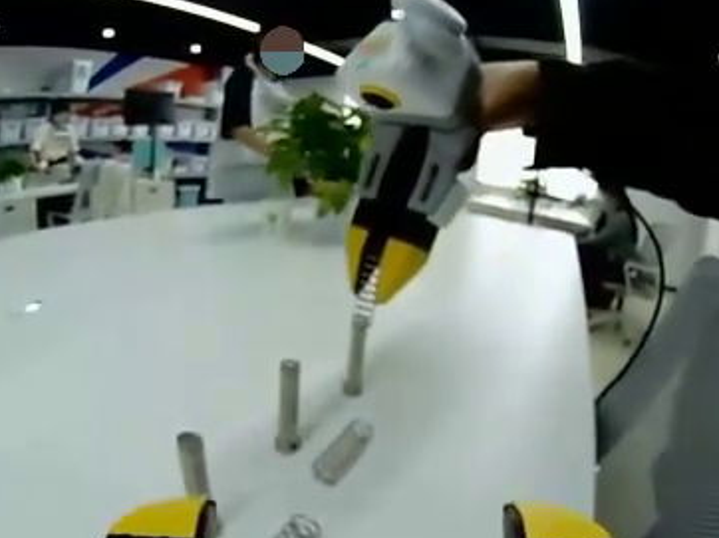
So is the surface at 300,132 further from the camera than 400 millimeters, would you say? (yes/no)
yes
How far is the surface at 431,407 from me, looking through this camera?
30.4 centimeters
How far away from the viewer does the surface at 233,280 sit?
57.9 centimeters
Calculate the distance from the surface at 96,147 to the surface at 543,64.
464.0 centimeters
